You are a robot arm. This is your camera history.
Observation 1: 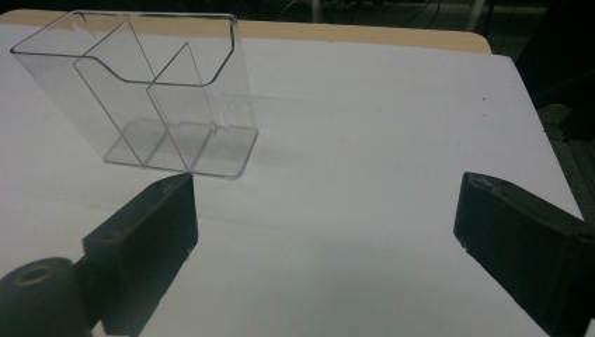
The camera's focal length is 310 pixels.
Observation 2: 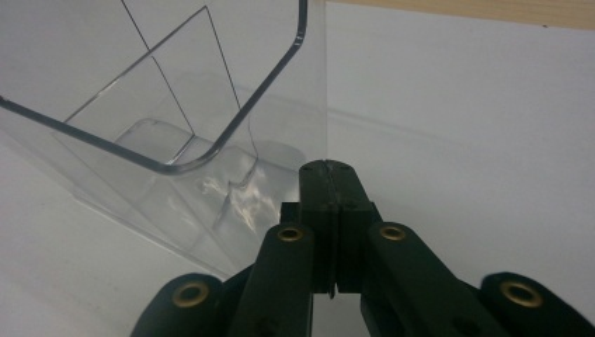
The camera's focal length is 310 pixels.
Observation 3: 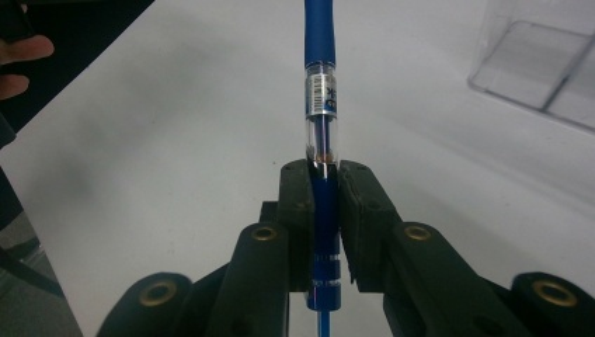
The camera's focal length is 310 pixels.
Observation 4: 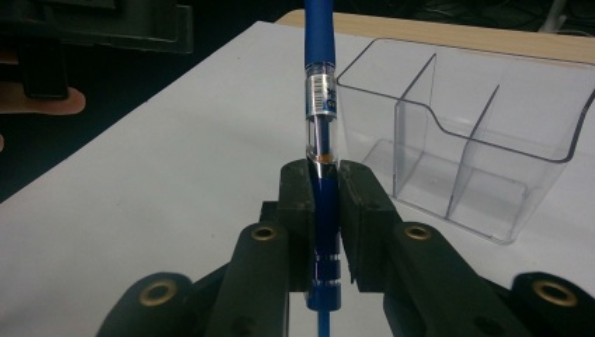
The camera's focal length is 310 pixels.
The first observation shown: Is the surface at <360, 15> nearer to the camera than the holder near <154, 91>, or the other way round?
the holder near <154, 91>
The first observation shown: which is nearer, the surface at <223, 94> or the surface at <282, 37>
the surface at <223, 94>
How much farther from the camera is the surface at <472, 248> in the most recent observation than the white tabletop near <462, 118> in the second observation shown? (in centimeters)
4.4 cm
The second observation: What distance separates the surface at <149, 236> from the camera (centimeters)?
approximately 13.7 cm
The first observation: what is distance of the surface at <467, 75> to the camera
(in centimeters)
approximately 30.8 cm
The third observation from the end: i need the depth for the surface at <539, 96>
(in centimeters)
approximately 16.6 cm
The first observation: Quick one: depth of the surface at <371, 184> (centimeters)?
approximately 22.7 cm
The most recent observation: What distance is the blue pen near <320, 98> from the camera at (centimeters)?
approximately 9.2 cm
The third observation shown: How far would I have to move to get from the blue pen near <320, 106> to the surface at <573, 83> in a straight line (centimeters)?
approximately 16.1 cm
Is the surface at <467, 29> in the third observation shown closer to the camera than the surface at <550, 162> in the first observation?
yes
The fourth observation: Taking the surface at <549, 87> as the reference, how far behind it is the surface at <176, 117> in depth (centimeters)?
approximately 22.3 cm
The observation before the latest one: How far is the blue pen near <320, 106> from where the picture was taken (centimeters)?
approximately 9.3 cm
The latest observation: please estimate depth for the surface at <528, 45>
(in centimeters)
approximately 36.1 cm
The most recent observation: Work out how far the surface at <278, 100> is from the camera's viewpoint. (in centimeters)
approximately 36.9 cm
